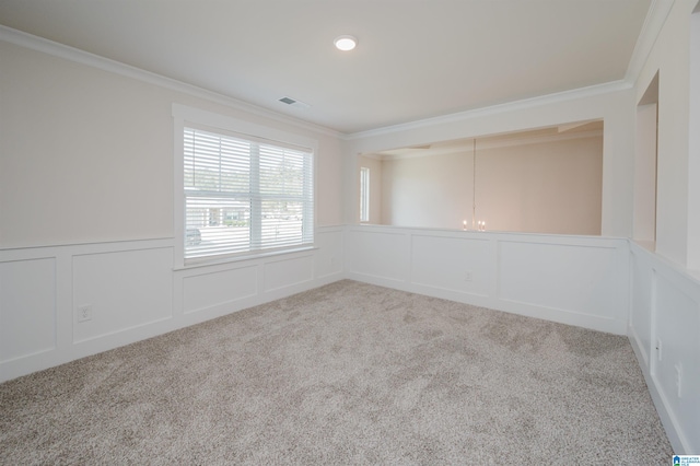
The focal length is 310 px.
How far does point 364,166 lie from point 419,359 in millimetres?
4999

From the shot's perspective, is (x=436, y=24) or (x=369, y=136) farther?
(x=369, y=136)

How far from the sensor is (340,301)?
4.00m

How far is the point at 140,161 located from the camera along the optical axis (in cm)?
280

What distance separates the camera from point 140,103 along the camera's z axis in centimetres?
278

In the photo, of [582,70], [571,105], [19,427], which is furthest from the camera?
[571,105]

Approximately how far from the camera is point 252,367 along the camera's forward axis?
2342mm

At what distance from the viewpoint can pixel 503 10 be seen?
1.88m

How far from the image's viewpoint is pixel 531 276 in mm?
3516

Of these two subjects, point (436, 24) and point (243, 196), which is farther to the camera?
point (243, 196)

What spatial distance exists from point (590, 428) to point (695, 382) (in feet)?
1.98

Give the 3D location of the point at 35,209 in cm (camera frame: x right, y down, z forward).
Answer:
(-231, -17, 227)

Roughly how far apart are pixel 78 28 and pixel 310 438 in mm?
3008

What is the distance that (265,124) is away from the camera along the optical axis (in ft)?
12.6

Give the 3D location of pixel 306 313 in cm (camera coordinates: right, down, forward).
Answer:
(-50, 92, 354)

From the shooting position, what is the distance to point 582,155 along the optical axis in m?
4.85

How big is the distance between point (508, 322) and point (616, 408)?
146 centimetres

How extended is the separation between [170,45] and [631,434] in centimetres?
383

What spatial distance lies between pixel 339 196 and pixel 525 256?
2.82m

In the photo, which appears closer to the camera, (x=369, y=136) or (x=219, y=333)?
(x=219, y=333)

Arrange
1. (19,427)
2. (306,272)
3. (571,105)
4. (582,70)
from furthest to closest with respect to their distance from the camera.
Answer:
(306,272), (571,105), (582,70), (19,427)

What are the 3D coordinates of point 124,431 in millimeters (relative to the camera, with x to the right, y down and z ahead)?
(-1214, 1067, 1658)

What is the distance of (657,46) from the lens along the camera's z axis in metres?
1.99
